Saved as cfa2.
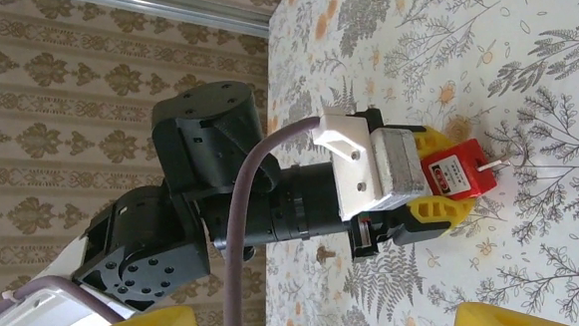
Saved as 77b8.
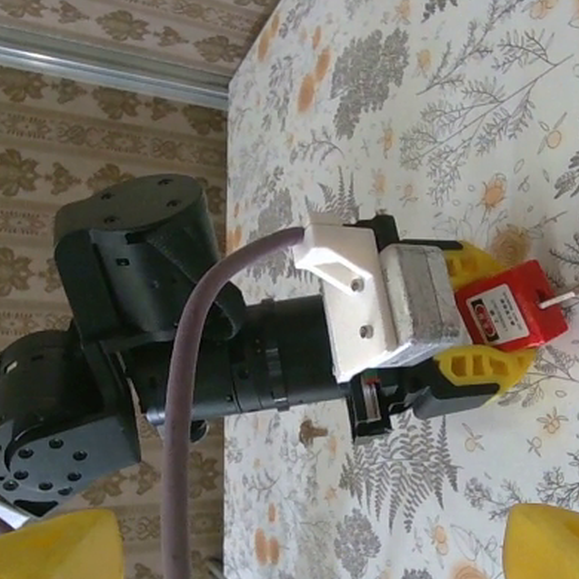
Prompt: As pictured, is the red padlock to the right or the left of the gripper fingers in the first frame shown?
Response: right

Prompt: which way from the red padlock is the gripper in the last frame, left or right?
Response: left

